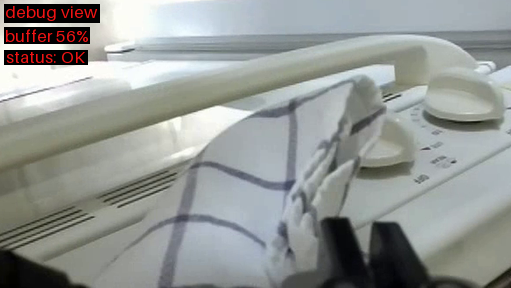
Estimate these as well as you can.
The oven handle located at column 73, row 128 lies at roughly thirty-one centimetres from the camera.
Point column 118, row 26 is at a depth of one hundred fifteen centimetres.
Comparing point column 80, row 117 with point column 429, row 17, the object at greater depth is point column 429, row 17.
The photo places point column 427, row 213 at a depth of thirty-one centimetres.
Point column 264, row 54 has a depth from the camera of seventy-nine centimetres.
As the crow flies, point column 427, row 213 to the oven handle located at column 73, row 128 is seventeen centimetres.
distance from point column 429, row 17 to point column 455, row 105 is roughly twenty-two centimetres
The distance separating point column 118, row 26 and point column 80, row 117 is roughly eighty-seven centimetres.
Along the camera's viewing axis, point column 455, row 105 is forty centimetres out.
